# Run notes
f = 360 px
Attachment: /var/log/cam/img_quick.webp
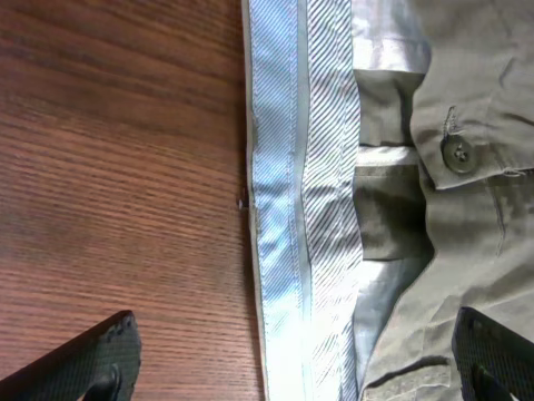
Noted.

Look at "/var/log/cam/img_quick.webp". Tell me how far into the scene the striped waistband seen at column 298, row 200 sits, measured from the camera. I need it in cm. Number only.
13.2
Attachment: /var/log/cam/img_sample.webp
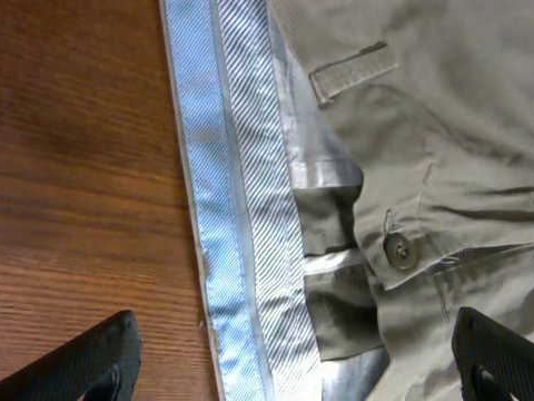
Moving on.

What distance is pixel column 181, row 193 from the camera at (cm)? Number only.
14.1
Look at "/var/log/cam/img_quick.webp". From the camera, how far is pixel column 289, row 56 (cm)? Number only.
12.2
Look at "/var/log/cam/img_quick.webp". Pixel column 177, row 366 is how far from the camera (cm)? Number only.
13.5
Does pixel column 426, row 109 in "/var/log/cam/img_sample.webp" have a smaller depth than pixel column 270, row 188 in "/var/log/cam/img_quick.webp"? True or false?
False.
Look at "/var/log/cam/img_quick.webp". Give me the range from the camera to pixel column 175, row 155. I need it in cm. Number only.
12.1
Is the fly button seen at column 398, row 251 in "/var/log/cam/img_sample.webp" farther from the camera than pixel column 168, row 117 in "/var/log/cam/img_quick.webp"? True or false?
True.
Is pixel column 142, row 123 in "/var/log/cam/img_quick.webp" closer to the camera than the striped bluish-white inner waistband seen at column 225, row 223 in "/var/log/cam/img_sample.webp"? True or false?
True.
